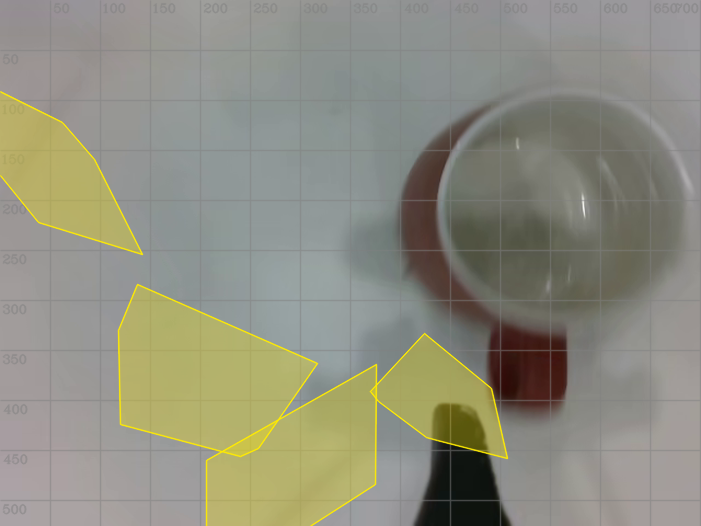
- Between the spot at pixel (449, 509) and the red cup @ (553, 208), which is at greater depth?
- Probably the red cup @ (553, 208).
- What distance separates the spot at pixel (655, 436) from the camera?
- Around 0.296 metres.
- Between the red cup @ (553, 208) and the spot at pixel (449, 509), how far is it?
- The distance is about 0.214 metres.
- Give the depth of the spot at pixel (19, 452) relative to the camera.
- 0.303 metres or so.
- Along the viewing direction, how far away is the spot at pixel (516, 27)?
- The camera is 0.283 metres from the spot at pixel (516, 27).
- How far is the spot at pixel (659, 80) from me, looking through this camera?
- Estimated at 0.283 metres.
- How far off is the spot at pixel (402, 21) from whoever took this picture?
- Close to 0.289 metres.
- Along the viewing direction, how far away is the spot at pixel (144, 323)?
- Close to 0.296 metres.
